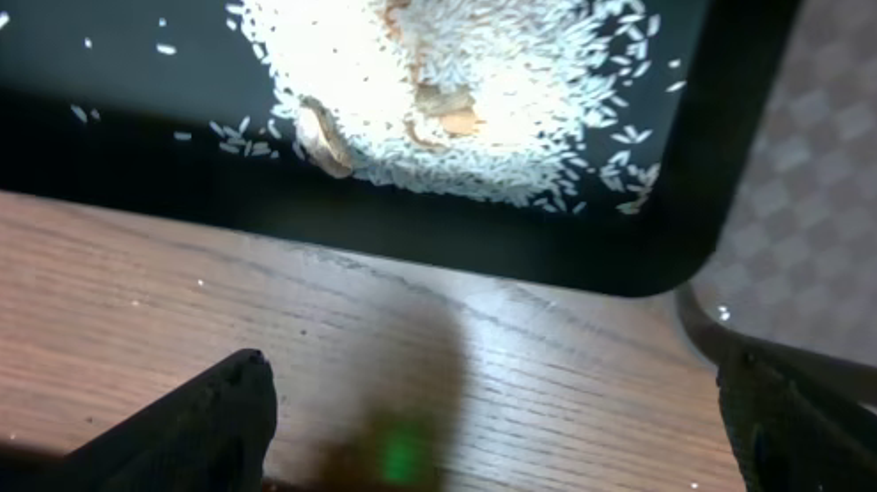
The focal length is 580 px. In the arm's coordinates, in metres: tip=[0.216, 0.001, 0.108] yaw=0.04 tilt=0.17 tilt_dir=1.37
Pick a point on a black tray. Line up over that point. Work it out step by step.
Black tray: at (6, 140)
Going straight down, the gripper lands at: (477, 176)
Offset right in the picture: about -0.157 m
Offset up in the picture: about 0.015 m
Picture right, in the arm's axes = (cos(yaw), sin(yaw)) = (cos(0.04), sin(0.04)) = (0.999, 0.040)
Picture up, in the arm's axes = (-sin(yaw), cos(yaw)) = (-0.040, 0.999)
Move = offset right * picture right + offset up * picture up = -0.157 * (0.999, 0.040) + 0.015 * (-0.040, 0.999) = (-0.157, 0.009) m
New position = tip + move = (0.216, 0.001) + (-0.157, 0.009) = (0.059, 0.010) m
Length of the move = sqrt((-0.157)^2 + 0.009^2) = 0.157 m
Lined up before the move (within 0.02 m)? 0.157 >= 0.02, so no
